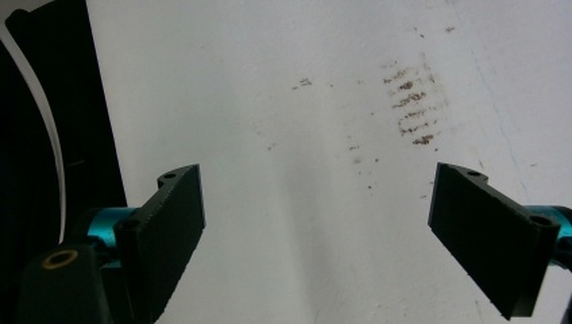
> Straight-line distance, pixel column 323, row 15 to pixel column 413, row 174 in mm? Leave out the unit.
148
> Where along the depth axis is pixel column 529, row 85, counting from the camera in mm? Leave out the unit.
229
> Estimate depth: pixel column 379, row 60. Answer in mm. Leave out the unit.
236
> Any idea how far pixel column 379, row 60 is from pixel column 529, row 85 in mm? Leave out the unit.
118
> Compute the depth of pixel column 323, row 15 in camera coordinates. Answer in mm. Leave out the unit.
242
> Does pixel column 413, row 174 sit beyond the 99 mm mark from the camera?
Yes.
